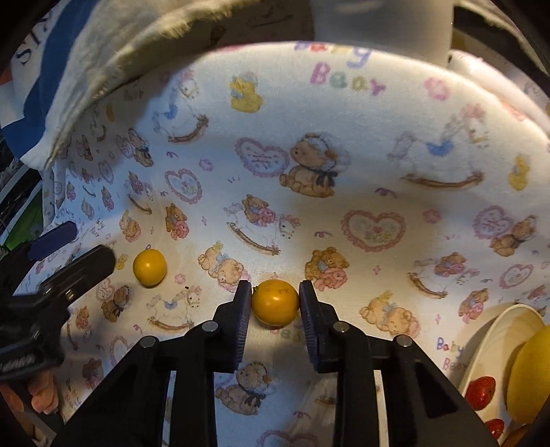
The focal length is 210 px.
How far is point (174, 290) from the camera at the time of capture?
14.8 centimetres

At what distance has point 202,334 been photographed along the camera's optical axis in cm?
7.0

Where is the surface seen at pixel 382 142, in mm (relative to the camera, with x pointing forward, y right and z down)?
(63, 38, -32)

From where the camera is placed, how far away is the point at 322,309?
0.299ft

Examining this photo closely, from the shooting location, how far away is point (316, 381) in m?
0.100

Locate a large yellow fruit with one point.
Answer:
(531, 375)

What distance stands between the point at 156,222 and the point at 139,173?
53 millimetres

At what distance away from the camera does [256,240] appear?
136 millimetres

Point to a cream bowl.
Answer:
(495, 339)

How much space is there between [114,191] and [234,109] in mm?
178

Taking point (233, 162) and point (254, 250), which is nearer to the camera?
point (233, 162)

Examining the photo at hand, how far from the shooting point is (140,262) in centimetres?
13.4

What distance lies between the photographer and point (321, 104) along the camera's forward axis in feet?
0.201

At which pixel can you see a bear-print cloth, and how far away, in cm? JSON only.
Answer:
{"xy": [343, 103], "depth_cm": 5.8}

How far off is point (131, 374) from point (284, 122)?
0.107 meters

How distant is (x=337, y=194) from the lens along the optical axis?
88mm

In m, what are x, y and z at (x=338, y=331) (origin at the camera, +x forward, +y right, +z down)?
(0.072, 0.024, 0.038)

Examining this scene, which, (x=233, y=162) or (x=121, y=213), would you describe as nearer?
(x=233, y=162)

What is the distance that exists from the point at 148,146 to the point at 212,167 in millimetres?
52

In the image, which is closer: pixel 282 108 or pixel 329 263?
pixel 282 108
